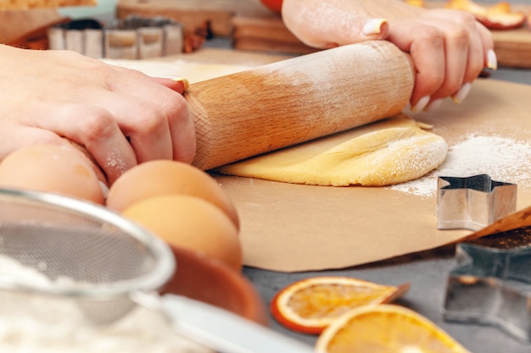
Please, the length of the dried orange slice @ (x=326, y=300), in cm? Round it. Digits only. 7
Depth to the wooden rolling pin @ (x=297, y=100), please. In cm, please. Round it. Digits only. 81
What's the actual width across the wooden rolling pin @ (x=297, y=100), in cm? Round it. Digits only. 6
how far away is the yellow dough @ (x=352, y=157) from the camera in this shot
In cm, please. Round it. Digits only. 78
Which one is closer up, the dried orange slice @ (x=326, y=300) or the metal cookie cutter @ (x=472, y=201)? dried orange slice
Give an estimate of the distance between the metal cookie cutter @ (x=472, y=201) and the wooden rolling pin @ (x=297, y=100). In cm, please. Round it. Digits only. 18
